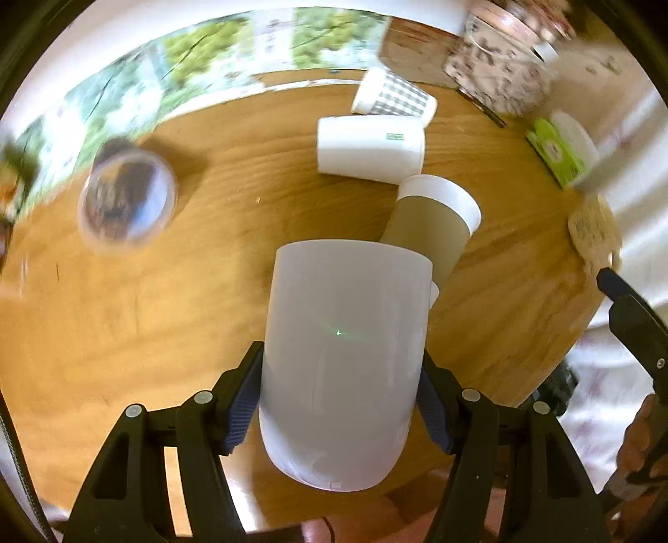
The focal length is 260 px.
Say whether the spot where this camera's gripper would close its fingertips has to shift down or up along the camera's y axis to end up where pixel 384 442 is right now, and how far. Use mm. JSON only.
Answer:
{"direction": "down", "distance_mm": 25}

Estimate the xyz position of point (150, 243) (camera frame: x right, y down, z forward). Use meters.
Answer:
(-0.162, -0.031, 0.182)

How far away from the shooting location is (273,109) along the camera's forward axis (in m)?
0.250

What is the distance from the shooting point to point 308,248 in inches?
3.27

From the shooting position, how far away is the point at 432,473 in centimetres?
15.8

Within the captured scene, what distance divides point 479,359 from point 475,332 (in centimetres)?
2.6

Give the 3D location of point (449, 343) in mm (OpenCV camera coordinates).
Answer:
(96, 53, 195)

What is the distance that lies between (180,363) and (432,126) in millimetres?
383

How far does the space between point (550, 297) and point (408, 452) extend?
0.803 ft

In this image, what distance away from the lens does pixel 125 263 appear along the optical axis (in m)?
0.173

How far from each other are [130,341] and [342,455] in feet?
0.615

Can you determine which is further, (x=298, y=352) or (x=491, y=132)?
(x=491, y=132)

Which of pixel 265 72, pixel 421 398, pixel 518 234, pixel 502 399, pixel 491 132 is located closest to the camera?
pixel 421 398

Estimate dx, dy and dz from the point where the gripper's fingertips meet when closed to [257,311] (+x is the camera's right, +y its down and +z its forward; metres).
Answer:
(-0.056, -0.011, 0.051)

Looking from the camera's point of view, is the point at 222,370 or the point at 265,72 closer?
the point at 222,370

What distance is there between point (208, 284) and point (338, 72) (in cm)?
35.6

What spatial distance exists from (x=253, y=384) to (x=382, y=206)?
0.187 m

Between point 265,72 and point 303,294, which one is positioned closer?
point 303,294

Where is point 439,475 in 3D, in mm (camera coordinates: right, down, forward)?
(90, 168, 158)

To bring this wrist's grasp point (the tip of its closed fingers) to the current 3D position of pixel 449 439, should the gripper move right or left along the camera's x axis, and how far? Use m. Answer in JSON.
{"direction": "right", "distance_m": 0.035}

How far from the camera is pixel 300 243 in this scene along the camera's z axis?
0.281 feet

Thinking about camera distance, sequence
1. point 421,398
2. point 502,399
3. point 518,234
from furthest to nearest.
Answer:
point 518,234 > point 502,399 > point 421,398

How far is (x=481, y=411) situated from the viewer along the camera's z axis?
0.064 metres

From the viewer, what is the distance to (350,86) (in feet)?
0.944

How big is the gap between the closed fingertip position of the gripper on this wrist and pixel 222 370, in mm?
92

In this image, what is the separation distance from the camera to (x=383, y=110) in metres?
0.232

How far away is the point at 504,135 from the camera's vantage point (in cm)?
32.0
